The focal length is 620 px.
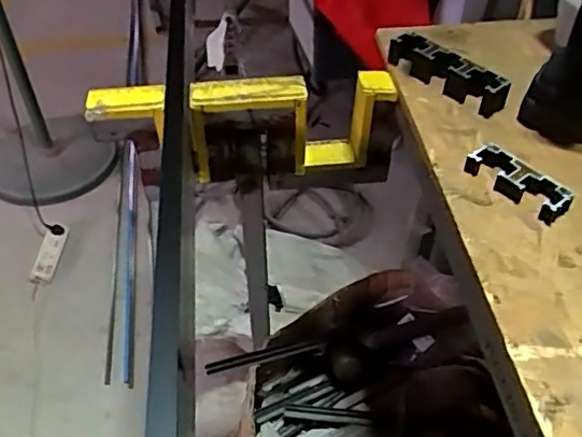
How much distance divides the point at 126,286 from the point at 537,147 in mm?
1304

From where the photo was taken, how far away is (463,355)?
104.3 cm

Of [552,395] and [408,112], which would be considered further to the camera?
[408,112]

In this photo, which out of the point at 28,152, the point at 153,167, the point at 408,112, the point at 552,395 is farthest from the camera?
the point at 28,152

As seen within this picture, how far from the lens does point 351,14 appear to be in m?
1.33

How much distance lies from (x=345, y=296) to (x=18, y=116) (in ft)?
4.72

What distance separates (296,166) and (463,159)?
0.23 metres

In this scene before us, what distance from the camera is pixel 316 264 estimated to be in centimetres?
137.2

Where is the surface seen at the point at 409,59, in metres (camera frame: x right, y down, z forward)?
(0.130, -0.174, 0.677)

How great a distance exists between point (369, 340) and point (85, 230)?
1106mm

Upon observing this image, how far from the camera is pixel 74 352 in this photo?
1523 mm

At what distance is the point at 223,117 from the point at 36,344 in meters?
1.10

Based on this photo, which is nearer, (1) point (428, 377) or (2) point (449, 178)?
(2) point (449, 178)

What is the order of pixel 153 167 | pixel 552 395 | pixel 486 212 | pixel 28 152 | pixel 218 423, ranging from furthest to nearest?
pixel 28 152 → pixel 218 423 → pixel 153 167 → pixel 486 212 → pixel 552 395

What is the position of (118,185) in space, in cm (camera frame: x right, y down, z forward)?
(-55.6, -10.6, 199.7)

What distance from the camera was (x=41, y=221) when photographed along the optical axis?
1847 millimetres

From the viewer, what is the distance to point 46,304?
1617 millimetres

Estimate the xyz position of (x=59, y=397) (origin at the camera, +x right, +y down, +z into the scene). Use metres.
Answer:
(-0.535, 0.414, 1.429)

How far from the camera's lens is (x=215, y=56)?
1456 mm

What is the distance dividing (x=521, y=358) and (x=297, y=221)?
4.530ft

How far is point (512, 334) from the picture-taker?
0.44 meters

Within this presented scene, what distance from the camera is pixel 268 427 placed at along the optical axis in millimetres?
986

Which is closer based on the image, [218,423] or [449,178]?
[449,178]
